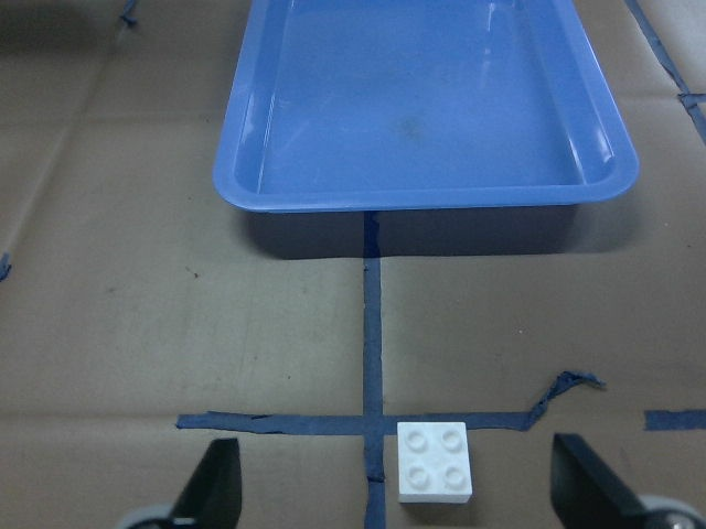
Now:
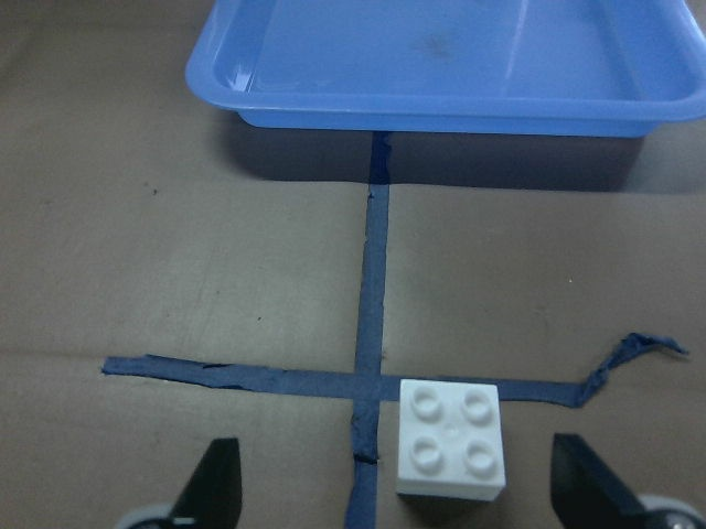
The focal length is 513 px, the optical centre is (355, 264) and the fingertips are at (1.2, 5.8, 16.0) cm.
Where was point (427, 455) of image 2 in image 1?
[418, 476]
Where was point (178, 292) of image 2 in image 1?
[225, 359]
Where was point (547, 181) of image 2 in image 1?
[503, 247]
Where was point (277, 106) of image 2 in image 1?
[288, 205]
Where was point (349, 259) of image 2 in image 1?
[352, 324]
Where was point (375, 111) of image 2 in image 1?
[366, 209]
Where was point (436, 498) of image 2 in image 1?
[427, 504]
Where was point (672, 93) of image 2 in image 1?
[594, 174]
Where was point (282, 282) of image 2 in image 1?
[304, 346]
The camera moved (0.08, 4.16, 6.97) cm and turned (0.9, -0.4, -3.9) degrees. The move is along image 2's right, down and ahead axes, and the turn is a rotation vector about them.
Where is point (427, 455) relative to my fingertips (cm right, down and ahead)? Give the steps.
In image 1: (418, 476)
Lens distortion: small
Corrected for the turn = (418, 476) rotated by (-0.9, 0.4, 3.9) degrees = (407, 490)
Disparity in y = 490 - 455 = 35 px
Pixels from centre = 490 - 264 = 226 px
Depth = (focal length × move down - pixels from centre × move ahead) / disparity = (513 × 4.16 - 226 × 6.97) / 35 = (2134.08 - 1575.22) / 35 = 558.86 / 35 = 16.0 cm
Right of the camera = (x - centre x) × depth / focal length = (427 - 355) × 16.0 / 513 = 2.2 cm
Down from the camera = (y - centre y) × depth / focal length = (455 - 264) × 16.0 / 513 = 6.0 cm
From the fingertips = (right, down, depth) - fingertips = (2.2, 6.0, 16.0) - (1.2, 5.8, 16.0) = (1.0, 0.2, 0.0) cm
Between the fingers? yes
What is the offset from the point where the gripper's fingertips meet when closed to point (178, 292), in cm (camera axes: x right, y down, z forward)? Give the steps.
In image 1: (225, 359)
Lens distortion: small
Corrected for the turn = (225, 359) rotated by (-0.9, 0.4, 3.9) degrees = (222, 358)
Disparity in y = 358 - 292 = 66 px
Pixels from centre = 358 - 264 = 94 px
Depth = (focal length × move down - pixels from centre × move ahead) / disparity = (513 × 4.16 - 94 × 6.97) / 66 = (2134.08 - 655.18) / 66 = 1478.9 / 66 = 22.4 cm
Right of the camera = (x - centre x) × depth / focal length = (178 - 355) × 22.4 / 513 = -7.7 cm
Down from the camera = (y - centre y) × depth / focal length = (292 - 264) × 22.4 / 513 = 1.2 cm
From the fingertips = (right, down, depth) - fingertips = (-7.7, 1.2, 22.4) - (1.2, 5.8, 16.0) = (-8.9, -4.6, 6.4) cm
Between the fingers? no
